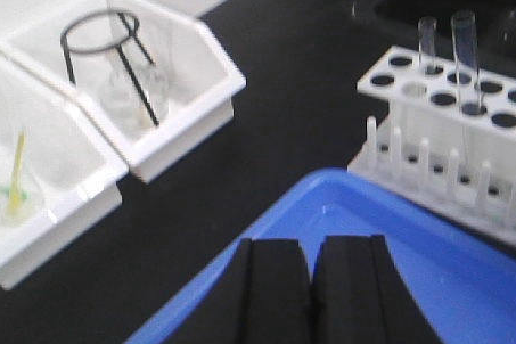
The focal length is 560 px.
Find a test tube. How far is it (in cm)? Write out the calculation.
Pixel: (464, 19)
Opposite edges: (461, 10), (472, 114)
Size in pixels = sqrt((472 - 461)**2 + (114 - 10)**2) = 105 px
Real size ~ 8.9 cm
Distance = focal length * real size / size in pixels = 560 * 8.9 / 105 = 47.5 cm
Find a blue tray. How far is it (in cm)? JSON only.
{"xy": [509, 325], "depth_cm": 43.2}
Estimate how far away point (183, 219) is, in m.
0.554
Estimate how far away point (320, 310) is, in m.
0.096
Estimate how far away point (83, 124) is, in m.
0.519
